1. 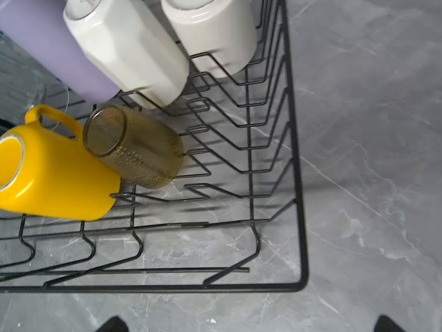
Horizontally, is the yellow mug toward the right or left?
Left.
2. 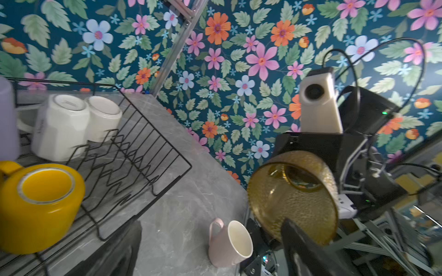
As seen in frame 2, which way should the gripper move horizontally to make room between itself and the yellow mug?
Right.
